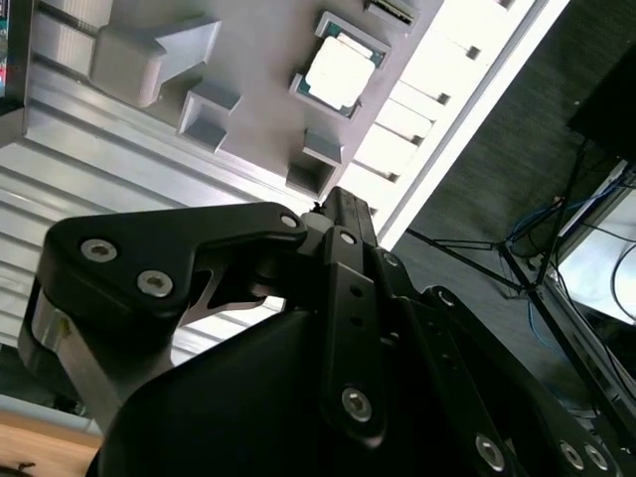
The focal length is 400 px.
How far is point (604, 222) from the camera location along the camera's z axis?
3.834 ft

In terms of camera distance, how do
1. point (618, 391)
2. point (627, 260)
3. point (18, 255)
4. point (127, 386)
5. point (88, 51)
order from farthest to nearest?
point (627, 260), point (618, 391), point (18, 255), point (88, 51), point (127, 386)

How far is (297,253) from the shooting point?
4.29 inches

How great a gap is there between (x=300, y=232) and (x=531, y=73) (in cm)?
122.6

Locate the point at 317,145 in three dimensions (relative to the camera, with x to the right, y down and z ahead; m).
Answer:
(0.001, -0.074, 0.320)

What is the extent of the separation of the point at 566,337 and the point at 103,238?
1057mm

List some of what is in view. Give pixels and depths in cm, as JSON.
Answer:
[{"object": "cpu", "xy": [340, 73], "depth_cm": 29.7}]

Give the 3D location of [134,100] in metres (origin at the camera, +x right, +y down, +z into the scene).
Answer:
(-0.088, -0.066, 0.191)

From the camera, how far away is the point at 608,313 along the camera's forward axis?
4.480ft

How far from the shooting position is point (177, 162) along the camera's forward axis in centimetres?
36.2

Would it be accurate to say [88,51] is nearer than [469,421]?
No

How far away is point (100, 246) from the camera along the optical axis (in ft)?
0.246

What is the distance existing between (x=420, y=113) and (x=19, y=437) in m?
0.994

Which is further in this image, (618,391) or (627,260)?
(627,260)

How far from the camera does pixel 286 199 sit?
0.381m

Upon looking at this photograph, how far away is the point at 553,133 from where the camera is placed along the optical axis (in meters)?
1.169

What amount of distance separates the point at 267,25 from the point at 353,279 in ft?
0.867

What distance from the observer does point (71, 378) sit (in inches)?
2.95
